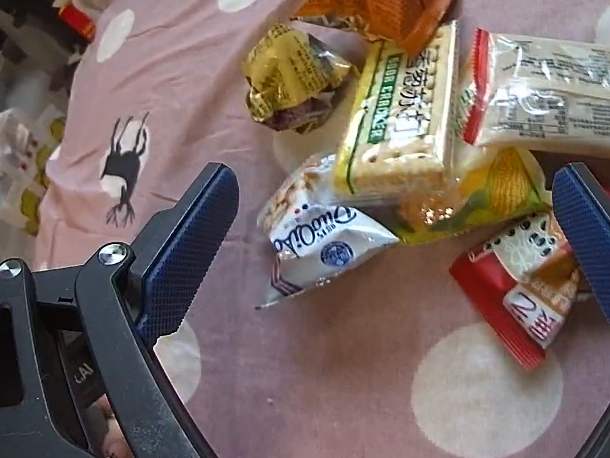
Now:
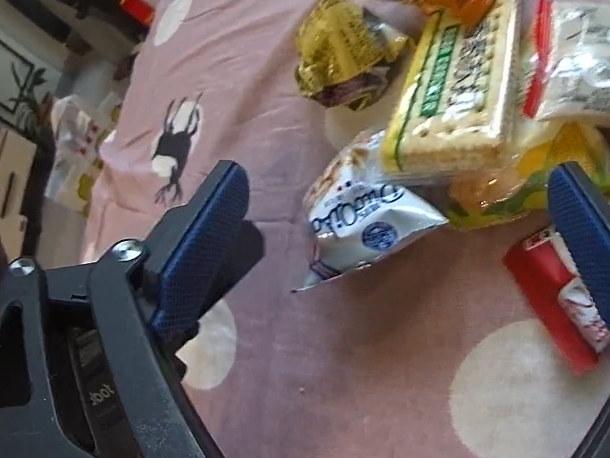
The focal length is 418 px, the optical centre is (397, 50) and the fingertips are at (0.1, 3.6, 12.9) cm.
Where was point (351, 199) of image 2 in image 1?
[309, 221]
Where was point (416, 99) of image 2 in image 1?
[364, 126]
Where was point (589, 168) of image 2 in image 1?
[525, 187]
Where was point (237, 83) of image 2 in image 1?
[184, 104]
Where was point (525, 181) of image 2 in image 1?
[467, 200]
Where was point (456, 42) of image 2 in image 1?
[399, 71]
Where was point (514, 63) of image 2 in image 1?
[454, 92]
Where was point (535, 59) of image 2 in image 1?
[473, 87]
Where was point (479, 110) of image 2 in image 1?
[423, 137]
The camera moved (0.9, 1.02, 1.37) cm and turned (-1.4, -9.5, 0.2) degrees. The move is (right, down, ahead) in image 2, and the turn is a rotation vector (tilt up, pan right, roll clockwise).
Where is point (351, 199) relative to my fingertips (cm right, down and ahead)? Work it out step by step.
Same point in image 1: (309, 221)
Lens distortion: too large to triangulate
Estimated depth ~ 16.6 cm
Right of the camera ~ -1.9 cm
Down from the camera ~ 6.2 cm
Offset = (right, down, depth) - fingertips = (-1.9, 6.2, 16.6) - (0.1, 3.6, 12.9) = (-2.0, 2.6, 3.7) cm
Is that point where the fingertips would close? no
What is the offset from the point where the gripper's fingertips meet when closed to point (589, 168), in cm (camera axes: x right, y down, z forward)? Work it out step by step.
Same point in image 1: (525, 187)
Lens distortion: too large to triangulate
Estimated depth ~ 15.3 cm
Right of the camera ~ 7.8 cm
Down from the camera ~ 4.8 cm
Offset = (right, down, depth) - fingertips = (7.8, 4.8, 15.3) - (0.1, 3.6, 12.9) = (7.7, 1.2, 2.4) cm
Is that point where the fingertips would close? no
